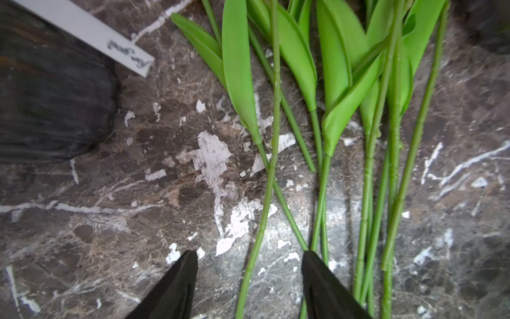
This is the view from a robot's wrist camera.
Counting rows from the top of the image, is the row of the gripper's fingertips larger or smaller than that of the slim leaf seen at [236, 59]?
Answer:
larger
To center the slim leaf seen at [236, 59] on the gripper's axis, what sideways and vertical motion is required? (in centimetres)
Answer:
left by 0.9, up by 9.0
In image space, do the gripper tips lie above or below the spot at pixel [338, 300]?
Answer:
above
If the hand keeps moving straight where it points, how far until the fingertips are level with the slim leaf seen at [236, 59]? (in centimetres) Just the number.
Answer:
8.3
